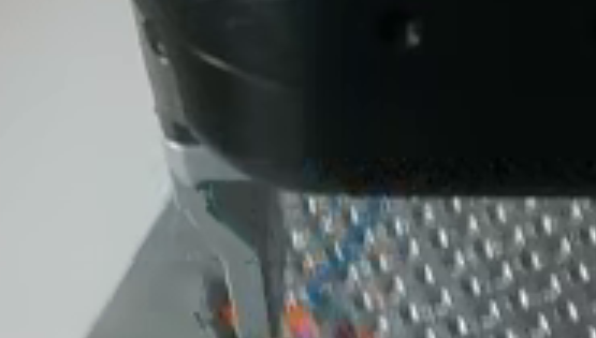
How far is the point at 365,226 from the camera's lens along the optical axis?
412 millimetres

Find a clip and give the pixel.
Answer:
[294,320]

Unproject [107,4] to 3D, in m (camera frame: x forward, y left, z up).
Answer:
(0.568, 0.105, 0.090)

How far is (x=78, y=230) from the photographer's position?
457 millimetres

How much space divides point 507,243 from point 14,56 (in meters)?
0.288

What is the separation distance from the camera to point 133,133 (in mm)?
495

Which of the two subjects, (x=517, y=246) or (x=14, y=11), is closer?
(x=517, y=246)

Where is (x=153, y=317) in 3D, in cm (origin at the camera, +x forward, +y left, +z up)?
(40.7, 6.0, -6.1)

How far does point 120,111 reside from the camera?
50.8 centimetres

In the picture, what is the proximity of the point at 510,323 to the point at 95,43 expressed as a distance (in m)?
0.284

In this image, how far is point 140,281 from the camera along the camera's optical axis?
41.8cm

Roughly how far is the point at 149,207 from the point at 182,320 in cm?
7.5

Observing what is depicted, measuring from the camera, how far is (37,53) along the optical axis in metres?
0.544

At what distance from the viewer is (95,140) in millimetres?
495

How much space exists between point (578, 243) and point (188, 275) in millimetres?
166

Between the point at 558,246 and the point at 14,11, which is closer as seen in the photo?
the point at 558,246

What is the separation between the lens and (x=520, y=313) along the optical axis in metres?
0.383
